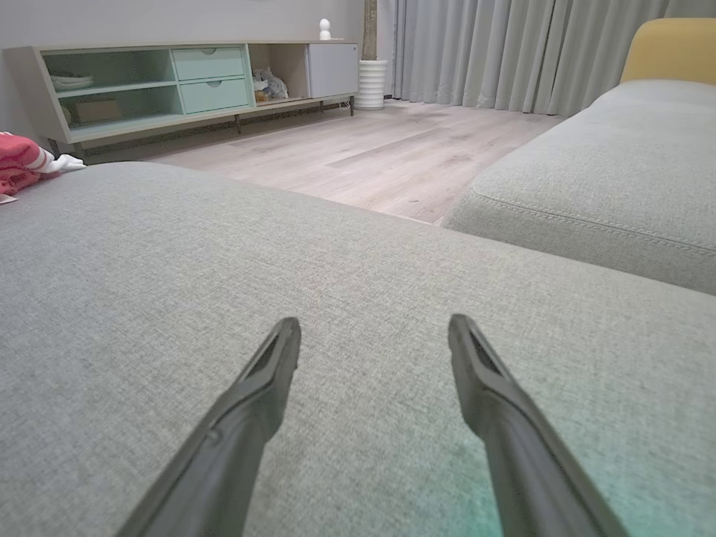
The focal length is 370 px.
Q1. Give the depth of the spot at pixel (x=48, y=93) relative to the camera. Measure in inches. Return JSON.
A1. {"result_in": 57.6}

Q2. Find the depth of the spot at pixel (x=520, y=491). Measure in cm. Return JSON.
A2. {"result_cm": 6.0}

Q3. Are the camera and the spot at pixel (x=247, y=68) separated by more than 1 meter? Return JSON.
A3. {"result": true}

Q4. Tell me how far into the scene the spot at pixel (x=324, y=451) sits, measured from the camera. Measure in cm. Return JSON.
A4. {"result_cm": 10.0}

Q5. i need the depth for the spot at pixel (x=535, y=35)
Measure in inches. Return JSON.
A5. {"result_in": 113.6}

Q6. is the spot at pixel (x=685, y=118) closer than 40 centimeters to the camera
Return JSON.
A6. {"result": false}

